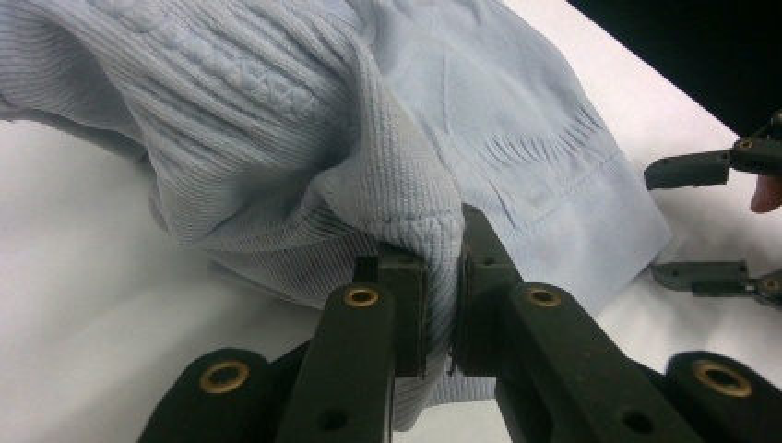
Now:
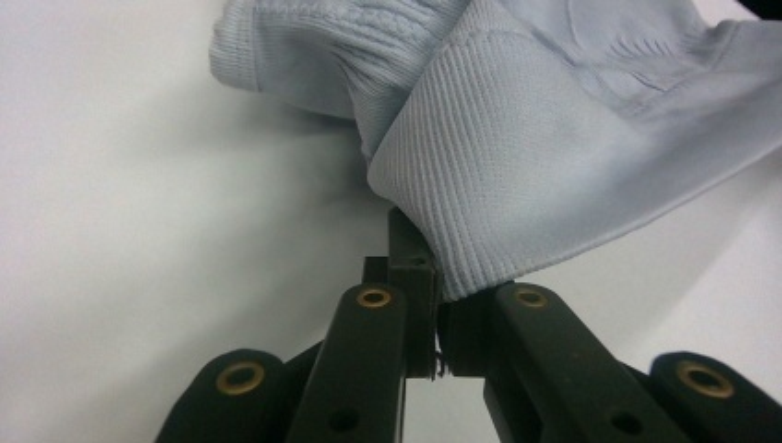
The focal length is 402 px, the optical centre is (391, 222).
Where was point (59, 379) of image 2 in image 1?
out of view
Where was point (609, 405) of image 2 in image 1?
on the gripper
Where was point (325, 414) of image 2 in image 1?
on the gripper
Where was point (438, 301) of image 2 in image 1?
on the gripper
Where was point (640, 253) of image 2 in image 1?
hidden
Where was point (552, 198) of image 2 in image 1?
hidden
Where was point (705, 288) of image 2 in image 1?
hidden
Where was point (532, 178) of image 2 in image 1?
hidden
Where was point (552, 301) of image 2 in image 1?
on the gripper
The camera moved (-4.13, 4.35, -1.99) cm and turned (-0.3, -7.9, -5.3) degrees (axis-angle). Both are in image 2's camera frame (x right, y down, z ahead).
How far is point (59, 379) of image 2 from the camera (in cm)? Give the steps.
In image 1: out of view, so can't triangulate
Depth by eye ≈ 11.9 cm
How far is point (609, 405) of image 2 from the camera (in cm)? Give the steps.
In image 1: it moves with the camera, so can't triangulate
Depth by eye ≈ 4.9 cm
